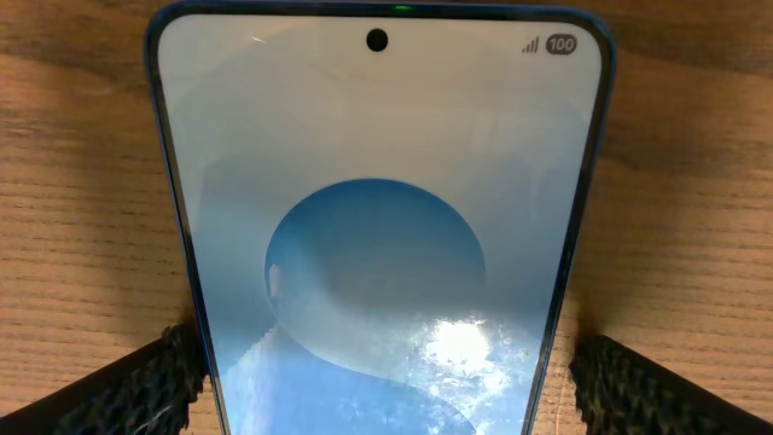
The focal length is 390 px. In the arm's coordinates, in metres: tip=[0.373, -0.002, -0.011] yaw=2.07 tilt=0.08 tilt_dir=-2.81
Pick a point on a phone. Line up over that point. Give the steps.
Phone: at (379, 127)
Spot straight below the gripper: (385, 356)
Error right in the image: about -0.001 m
Error up in the image: about 0.056 m
Image right, in the arm's axes = (cos(yaw), sin(yaw)) = (cos(2.07), sin(2.07)) = (-0.479, 0.878)
Image up, in the arm's axes = (-sin(yaw), cos(yaw)) = (-0.878, -0.479)
Move = error right * image right + error up * image up = -0.001 * (-0.479, 0.878) + 0.056 * (-0.878, -0.479) = (-0.049, -0.028) m
Target = tip + move = (0.373, -0.002) + (-0.049, -0.028) = (0.324, -0.030) m
Distance to move = sqrt((-0.049)^2 + (-0.028)^2) = 0.056 m
Lined up before the move (within 0.02 m)? 0.056 >= 0.02, so no
